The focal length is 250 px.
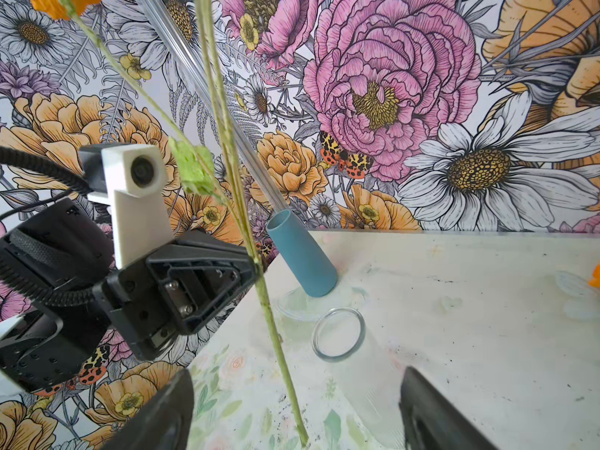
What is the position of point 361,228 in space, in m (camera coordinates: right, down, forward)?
(0.193, 0.014, 0.797)

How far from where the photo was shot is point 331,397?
437mm

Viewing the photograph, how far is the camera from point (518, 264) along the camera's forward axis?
0.444 metres

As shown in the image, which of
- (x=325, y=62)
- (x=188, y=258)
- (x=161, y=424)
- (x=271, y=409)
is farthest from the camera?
(x=325, y=62)

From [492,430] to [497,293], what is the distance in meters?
0.200

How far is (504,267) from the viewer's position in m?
0.454

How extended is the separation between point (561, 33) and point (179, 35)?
2.653 feet

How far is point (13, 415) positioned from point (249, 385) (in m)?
0.515

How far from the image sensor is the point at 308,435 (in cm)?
40.6

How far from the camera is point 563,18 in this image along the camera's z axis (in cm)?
32.3

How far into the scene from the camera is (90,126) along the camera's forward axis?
2.005 ft

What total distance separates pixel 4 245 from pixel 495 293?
0.612 m

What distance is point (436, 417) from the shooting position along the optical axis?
0.068 metres

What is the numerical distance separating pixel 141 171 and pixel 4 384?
0.230 metres

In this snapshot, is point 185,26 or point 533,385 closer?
point 533,385

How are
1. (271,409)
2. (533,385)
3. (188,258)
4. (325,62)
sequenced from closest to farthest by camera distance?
1. (188,258)
2. (533,385)
3. (271,409)
4. (325,62)

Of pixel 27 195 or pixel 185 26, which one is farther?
pixel 185 26

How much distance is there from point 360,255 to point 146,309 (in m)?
0.570

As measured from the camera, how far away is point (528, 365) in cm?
33.7

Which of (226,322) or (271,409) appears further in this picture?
(226,322)

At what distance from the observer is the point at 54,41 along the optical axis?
572 mm

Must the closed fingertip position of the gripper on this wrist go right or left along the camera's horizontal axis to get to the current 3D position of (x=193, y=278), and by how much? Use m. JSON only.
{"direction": "left", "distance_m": 0.079}

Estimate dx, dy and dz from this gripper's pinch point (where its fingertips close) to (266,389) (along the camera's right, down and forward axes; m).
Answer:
(-0.070, 0.269, 0.424)

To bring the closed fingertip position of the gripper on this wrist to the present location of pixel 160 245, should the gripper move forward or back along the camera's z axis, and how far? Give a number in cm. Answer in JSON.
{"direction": "forward", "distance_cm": 10.8}

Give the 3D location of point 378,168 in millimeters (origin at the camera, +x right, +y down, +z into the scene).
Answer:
(191, -125, 620)

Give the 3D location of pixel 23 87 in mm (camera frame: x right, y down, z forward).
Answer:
(-591, -274, 540)

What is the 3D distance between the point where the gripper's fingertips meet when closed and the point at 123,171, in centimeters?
16.2
